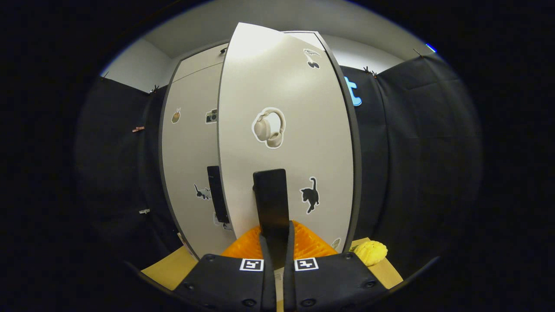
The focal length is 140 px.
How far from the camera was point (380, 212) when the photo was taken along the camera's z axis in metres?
0.723

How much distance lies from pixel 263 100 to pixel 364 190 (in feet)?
2.953

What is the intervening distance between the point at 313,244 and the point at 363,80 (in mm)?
1175

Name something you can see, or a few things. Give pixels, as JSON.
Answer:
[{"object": "door", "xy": [329, 144]}]

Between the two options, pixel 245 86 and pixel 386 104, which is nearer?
pixel 245 86

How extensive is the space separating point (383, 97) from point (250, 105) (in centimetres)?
110.5

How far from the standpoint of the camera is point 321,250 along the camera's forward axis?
0.078 m

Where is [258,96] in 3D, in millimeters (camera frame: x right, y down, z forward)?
(-22, -81, 142)

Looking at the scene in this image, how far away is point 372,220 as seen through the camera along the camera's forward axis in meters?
0.732

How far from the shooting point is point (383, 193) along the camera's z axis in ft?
2.393

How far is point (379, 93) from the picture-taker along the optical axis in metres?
0.725

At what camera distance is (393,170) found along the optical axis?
698mm

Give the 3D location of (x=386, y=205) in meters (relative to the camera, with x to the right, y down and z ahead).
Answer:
(0.760, 0.369, 0.705)

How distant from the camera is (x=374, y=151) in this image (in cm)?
75.0

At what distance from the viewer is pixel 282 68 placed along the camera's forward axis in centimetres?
15.6

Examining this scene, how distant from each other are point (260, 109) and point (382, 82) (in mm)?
1175

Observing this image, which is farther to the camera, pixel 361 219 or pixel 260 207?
pixel 361 219

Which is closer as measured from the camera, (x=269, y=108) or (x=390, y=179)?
(x=269, y=108)
